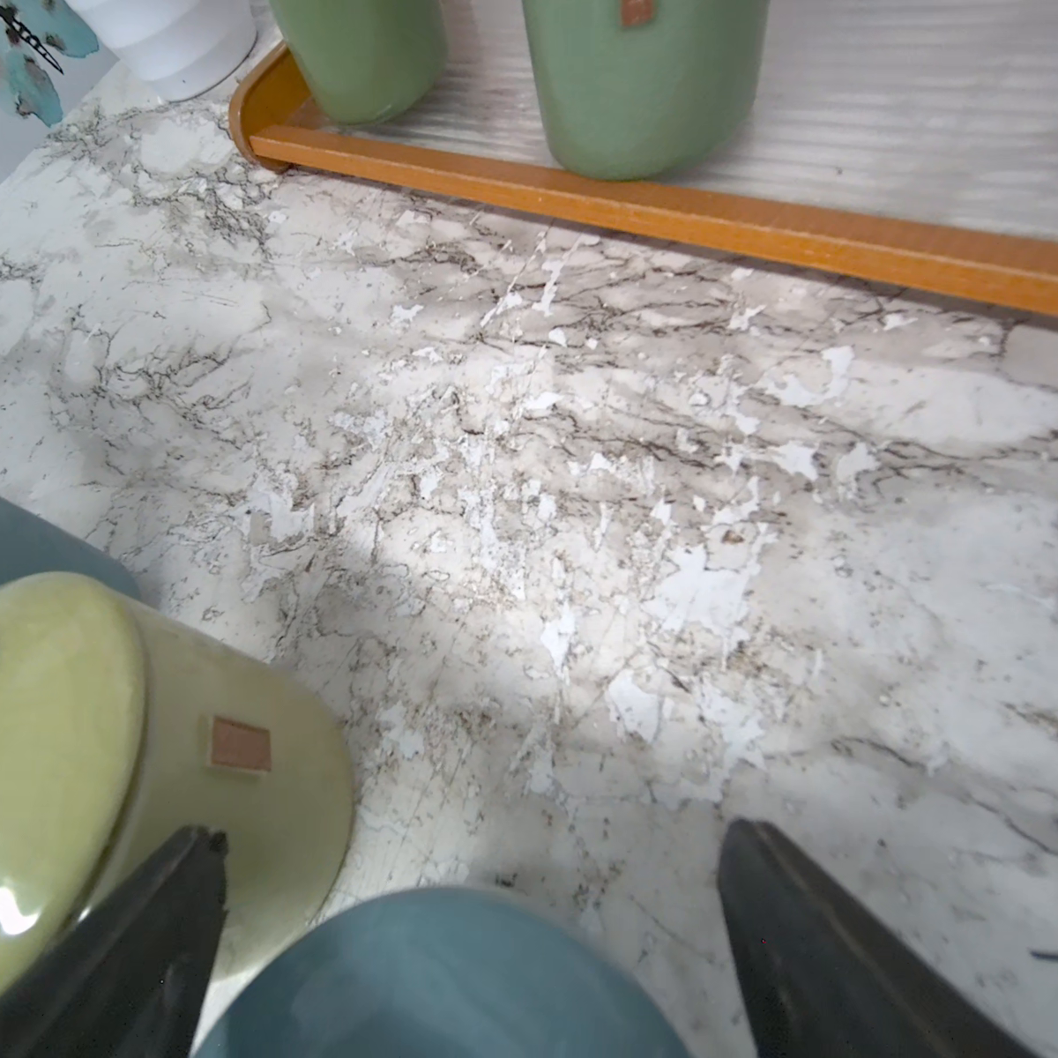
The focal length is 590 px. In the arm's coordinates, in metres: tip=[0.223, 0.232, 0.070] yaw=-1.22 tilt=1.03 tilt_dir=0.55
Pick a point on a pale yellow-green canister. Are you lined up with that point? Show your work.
Pale yellow-green canister: at (46, 733)
Going straight down, the gripper lands at: (541, 876)
Gap right in the picture ≈ -0.067 m
Gap up in the picture ≈ 0.017 m
Picture right, in the arm's axes = (cos(yaw), sin(yaw)) = (cos(-1.22), sin(-1.22)) = (0.344, -0.939)
Picture up, in the arm's axes = (-sin(yaw), cos(yaw)) = (0.939, 0.344)
Move = gap right × picture right + gap up × picture up = -0.067 × (0.344, -0.939) + 0.017 × (0.939, 0.344) = (-0.007, 0.069) m
Goal = tip + move = (0.223, 0.232) + (-0.007, 0.069) = (0.216, 0.301) m
Distance to move = √((-0.007)² + 0.069²) = 0.069 m
Lined up (within 0.02 m)? 0.069 ≥ 0.02, so no
